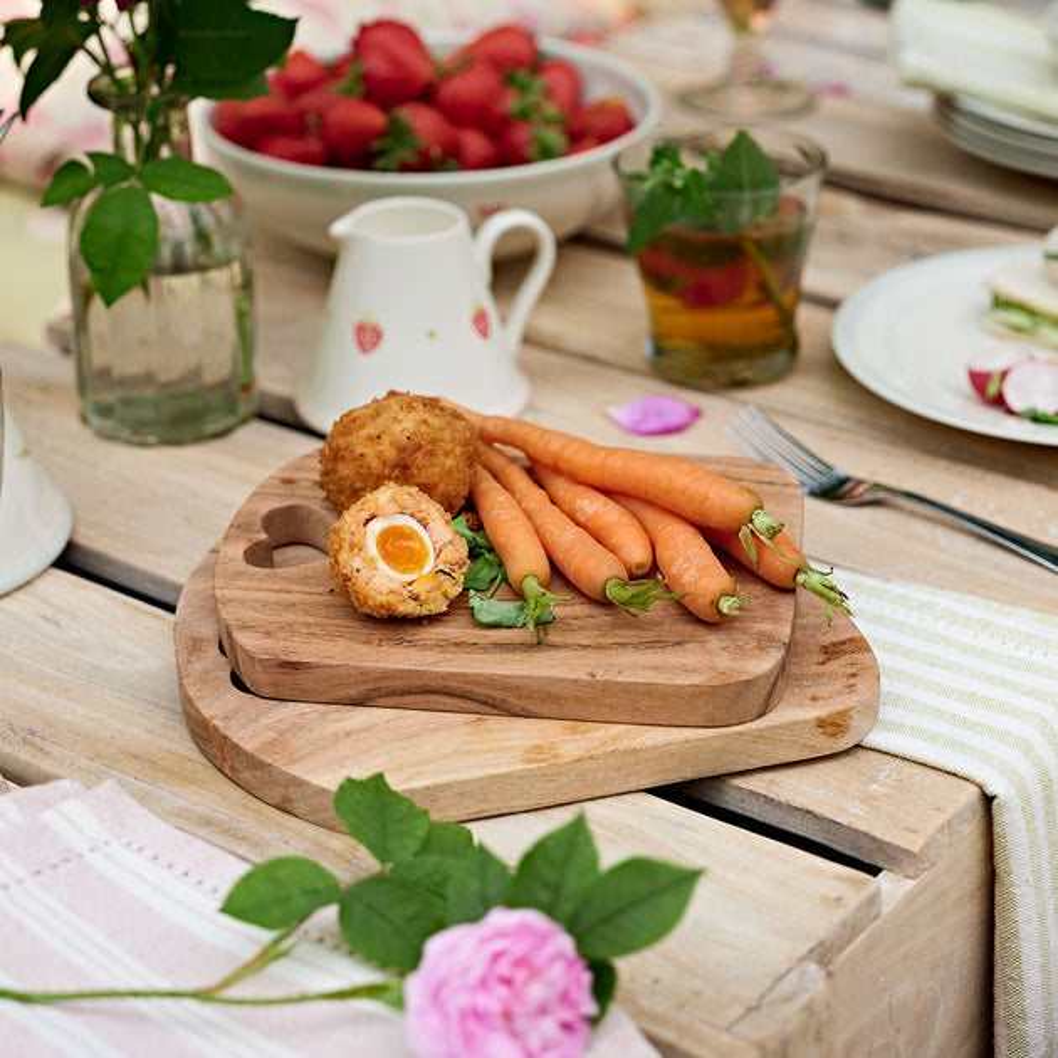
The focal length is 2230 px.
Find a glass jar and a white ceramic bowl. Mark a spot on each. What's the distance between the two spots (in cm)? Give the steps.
Glass jar: pixel (173, 311), depth ≈ 94.8 cm
White ceramic bowl: pixel (474, 192), depth ≈ 105.2 cm
Offset across the image ≈ 14.1 cm
Depth offset = 105.2 - 94.8 = 10.4 cm
Straight-line distance = √(offset across the image² + depth offset²) = √(14.1² + 10.4²) = 17.5 cm
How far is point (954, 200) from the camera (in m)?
1.22
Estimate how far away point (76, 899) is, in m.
0.72
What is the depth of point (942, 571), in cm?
88.5
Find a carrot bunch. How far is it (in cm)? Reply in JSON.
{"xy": [630, 524], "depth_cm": 82.4}
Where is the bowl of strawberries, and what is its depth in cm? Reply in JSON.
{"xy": [430, 130], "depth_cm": 107.2}
